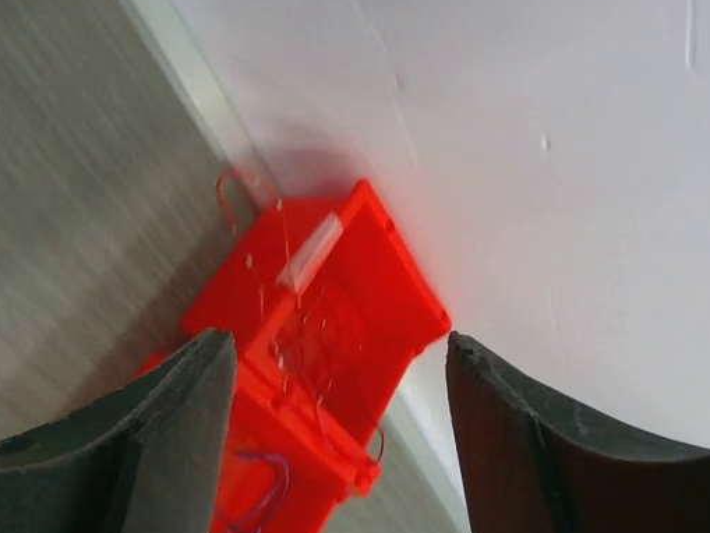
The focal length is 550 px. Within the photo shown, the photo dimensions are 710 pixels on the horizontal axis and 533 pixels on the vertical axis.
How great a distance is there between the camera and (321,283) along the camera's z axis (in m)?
0.389

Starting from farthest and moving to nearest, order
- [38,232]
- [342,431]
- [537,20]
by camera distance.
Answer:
[342,431]
[38,232]
[537,20]

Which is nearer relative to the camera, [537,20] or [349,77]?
[537,20]

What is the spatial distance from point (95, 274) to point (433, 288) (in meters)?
0.206

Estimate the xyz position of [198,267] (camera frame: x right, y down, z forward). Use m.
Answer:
(-0.090, 0.000, 0.314)

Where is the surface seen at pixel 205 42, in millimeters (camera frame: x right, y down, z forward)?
(-85, -128, 314)

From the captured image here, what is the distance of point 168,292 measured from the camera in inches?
11.84

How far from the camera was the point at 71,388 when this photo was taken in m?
0.264

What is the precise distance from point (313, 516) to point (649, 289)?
0.236m

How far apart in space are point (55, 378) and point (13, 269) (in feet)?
0.183

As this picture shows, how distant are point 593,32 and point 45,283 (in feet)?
0.836

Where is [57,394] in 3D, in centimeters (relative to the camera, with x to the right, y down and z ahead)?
(-14.3, 6.1, 25.9)

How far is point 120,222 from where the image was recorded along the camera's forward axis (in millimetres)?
277

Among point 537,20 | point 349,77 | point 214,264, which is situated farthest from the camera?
point 214,264

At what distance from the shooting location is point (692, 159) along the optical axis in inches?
8.41

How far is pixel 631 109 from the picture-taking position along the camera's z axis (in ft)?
0.698

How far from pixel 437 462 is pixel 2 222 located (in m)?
0.440

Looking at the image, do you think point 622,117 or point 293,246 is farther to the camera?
point 293,246

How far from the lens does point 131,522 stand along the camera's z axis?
0.252 feet

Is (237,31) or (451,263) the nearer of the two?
(237,31)

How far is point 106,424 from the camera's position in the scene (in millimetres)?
83

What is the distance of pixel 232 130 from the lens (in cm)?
34.6

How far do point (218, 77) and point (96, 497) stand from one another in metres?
0.302
